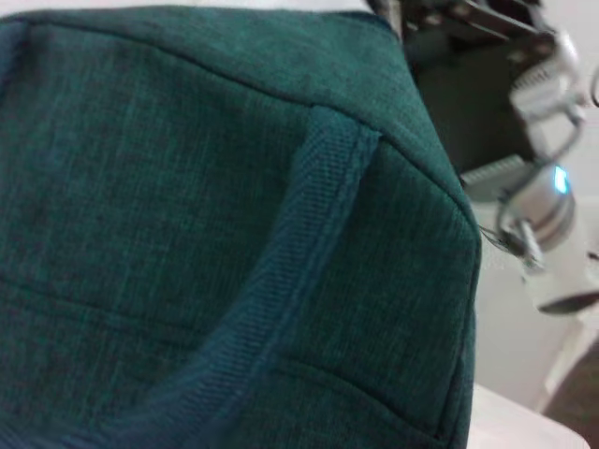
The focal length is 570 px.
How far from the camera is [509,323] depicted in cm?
150.7

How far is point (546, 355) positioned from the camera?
1.510 meters

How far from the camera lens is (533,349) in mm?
1516
